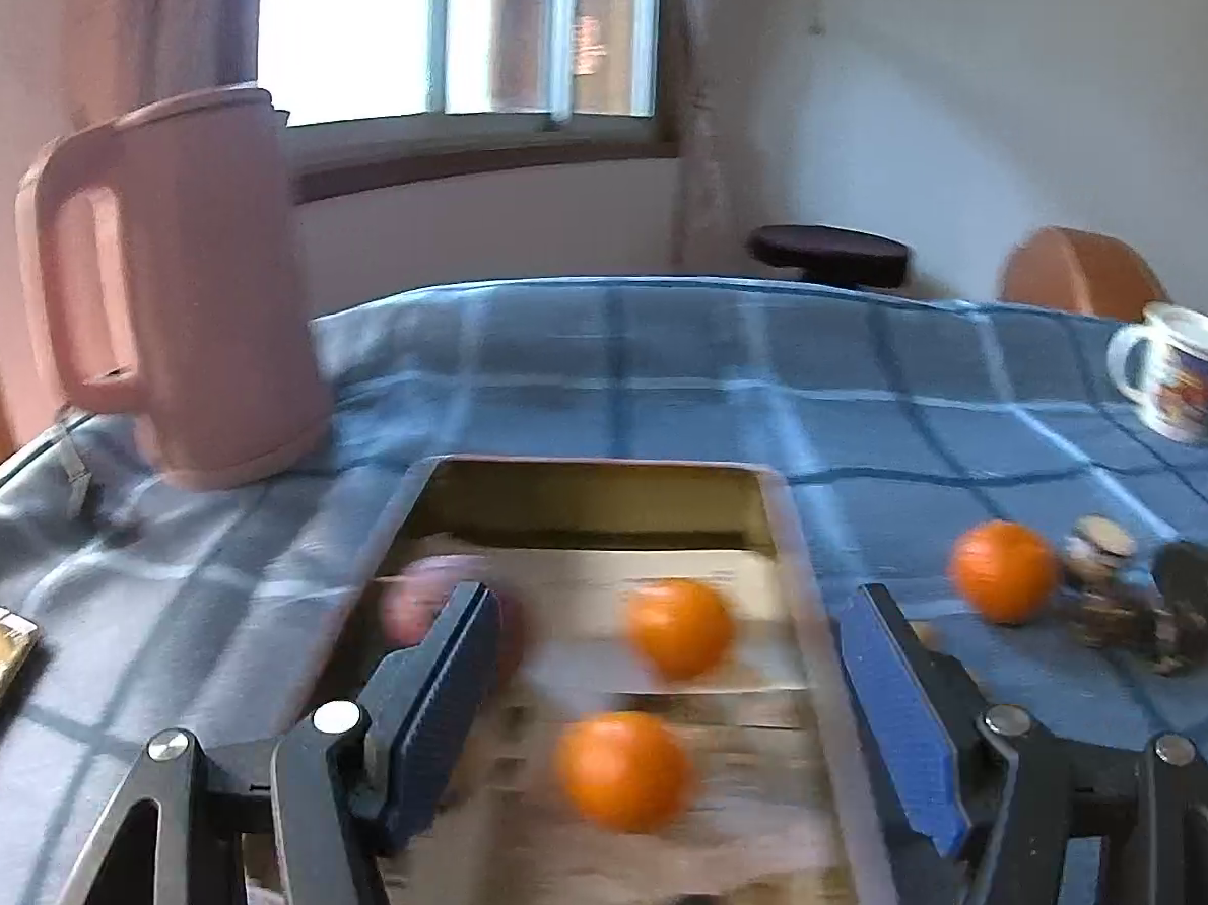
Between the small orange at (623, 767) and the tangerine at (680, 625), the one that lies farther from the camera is the tangerine.
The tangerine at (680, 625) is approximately 0.04 m in width.
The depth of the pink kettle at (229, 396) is 0.29 m.
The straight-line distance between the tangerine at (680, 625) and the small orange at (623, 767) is 0.06 m.
